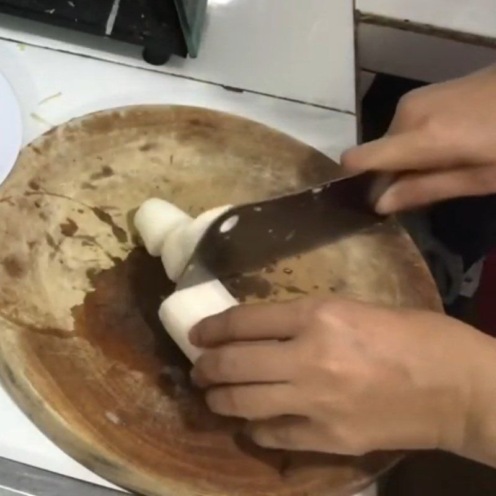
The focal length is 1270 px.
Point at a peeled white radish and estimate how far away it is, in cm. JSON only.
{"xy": [175, 258], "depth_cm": 79.1}
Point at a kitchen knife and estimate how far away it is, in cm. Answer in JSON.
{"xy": [289, 224], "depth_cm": 80.2}
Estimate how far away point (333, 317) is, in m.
0.713
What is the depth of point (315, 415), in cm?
71.0
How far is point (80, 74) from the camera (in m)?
0.917
